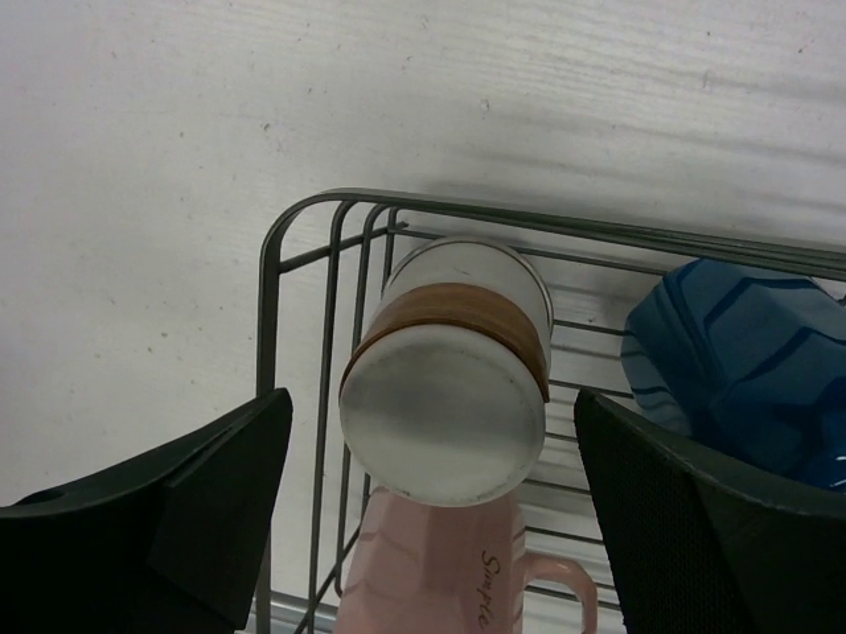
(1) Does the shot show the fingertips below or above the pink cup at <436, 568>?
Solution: above
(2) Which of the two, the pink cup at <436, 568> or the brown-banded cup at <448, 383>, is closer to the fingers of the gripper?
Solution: the brown-banded cup
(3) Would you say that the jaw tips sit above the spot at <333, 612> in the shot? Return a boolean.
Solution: true
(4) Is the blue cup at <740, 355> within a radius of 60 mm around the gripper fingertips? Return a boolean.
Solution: false
